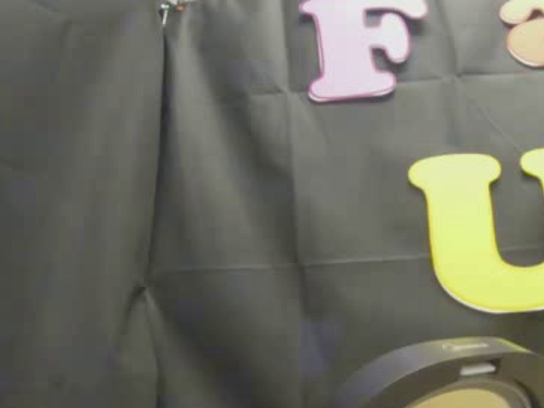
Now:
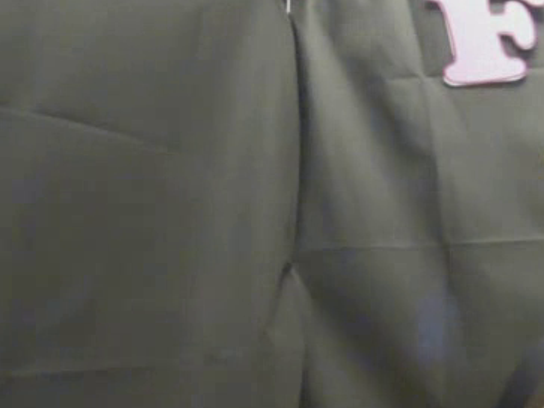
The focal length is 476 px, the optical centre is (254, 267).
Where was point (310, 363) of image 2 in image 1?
[165, 387]
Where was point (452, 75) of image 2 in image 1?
[317, 90]
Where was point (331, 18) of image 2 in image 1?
[203, 32]
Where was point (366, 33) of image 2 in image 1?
[236, 48]
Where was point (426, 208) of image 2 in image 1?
[281, 228]
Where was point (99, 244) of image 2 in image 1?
out of view
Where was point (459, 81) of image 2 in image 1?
[324, 96]
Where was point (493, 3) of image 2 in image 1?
[370, 16]
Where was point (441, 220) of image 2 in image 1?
[296, 240]
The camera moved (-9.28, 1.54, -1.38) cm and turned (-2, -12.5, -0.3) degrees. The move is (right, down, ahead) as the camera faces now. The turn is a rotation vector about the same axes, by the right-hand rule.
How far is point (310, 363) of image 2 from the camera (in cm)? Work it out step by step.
Match in image 1: (165, 387)
Lens distortion: too large to triangulate
Depth by eye ≈ 98.5 cm
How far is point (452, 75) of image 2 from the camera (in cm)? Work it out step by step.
Match in image 1: (317, 90)
Lens distortion: too large to triangulate
Depth by eye ≈ 91.5 cm
